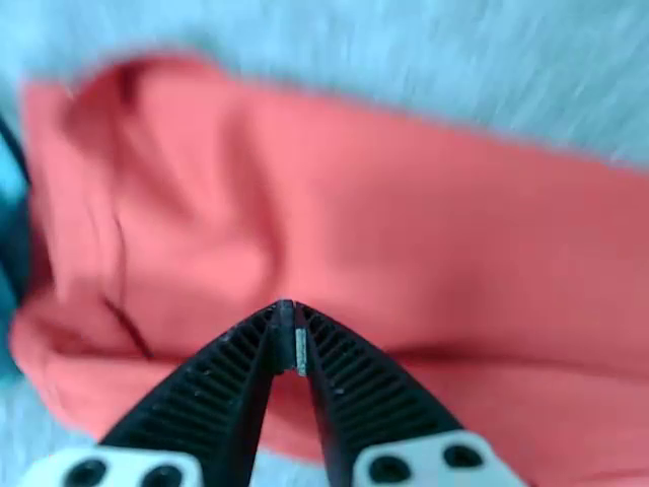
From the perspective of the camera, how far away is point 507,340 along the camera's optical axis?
14.9 cm

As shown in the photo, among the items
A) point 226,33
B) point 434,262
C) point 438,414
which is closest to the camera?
point 438,414

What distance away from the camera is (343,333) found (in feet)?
0.37

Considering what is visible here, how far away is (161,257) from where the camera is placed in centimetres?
14.3

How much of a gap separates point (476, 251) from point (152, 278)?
0.333 ft

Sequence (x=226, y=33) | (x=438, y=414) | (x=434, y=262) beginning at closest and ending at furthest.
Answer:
1. (x=438, y=414)
2. (x=226, y=33)
3. (x=434, y=262)

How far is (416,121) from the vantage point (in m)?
0.13

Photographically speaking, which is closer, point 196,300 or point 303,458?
point 196,300

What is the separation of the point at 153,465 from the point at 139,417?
0.053 ft

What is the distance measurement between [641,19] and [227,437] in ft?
0.47

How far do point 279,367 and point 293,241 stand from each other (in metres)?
0.04

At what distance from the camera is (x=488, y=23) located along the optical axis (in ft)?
0.40

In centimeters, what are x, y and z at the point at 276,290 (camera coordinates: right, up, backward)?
(-1.1, -1.7, -14.7)

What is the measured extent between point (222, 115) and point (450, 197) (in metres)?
0.07

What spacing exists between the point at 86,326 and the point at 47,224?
3.6cm

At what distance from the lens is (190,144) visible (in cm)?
13.0

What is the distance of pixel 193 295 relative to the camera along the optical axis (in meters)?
0.15

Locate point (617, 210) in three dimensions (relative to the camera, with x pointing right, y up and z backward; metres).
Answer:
(0.090, 0.008, -0.137)

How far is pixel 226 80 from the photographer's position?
0.410ft

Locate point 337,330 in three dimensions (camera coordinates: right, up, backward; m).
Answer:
(0.006, -0.023, -0.114)

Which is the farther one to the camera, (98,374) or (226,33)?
(98,374)

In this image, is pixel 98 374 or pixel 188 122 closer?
pixel 188 122

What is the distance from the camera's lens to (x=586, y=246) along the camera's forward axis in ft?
0.46
